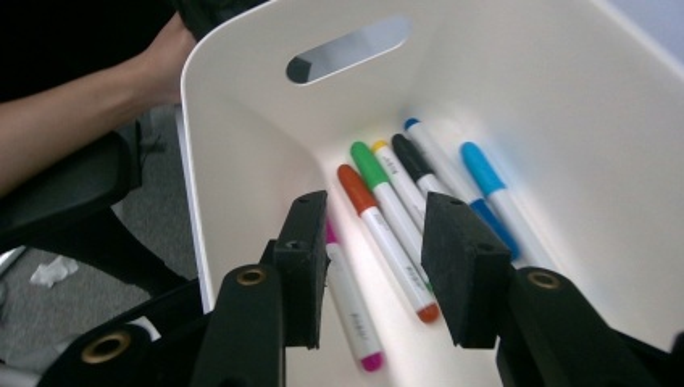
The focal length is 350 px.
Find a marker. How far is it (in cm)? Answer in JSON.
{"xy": [421, 299], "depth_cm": 23.0}
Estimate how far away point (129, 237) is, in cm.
43.9
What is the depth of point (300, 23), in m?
0.20
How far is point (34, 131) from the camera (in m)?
0.30
